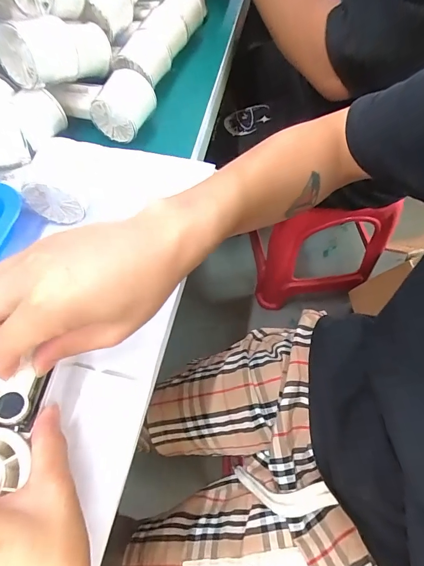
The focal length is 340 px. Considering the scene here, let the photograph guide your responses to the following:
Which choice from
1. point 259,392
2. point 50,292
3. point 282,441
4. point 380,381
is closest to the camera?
point 50,292

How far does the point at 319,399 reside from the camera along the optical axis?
0.411 meters

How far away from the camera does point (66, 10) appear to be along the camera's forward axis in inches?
14.74

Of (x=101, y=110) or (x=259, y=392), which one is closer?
(x=101, y=110)

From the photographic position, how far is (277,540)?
37.4 cm

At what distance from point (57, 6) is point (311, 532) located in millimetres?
625

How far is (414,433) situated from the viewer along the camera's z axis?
11.98 inches

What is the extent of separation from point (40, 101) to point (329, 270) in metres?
1.064

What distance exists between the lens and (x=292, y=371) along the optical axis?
0.421m

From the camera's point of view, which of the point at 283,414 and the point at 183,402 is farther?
the point at 183,402

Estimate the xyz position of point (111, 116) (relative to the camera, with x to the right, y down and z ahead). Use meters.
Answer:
(-0.113, -0.185, 0.382)

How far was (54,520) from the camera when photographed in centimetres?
16.5

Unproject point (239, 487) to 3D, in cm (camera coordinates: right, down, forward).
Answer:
(3.7, 27.5, 46.2)

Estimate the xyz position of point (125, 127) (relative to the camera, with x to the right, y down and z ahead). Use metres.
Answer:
(-0.097, -0.176, 0.386)

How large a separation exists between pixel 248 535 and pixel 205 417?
0.137 meters

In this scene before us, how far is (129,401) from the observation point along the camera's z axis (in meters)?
0.264

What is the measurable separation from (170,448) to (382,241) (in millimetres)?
739

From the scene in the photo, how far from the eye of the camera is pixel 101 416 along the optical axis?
0.258 meters

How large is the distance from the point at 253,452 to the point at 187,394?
117 millimetres

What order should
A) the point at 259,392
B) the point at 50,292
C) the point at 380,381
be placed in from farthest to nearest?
the point at 259,392
the point at 380,381
the point at 50,292

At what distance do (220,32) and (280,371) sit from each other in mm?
545

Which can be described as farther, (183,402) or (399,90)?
(183,402)

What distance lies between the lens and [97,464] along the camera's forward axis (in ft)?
0.802
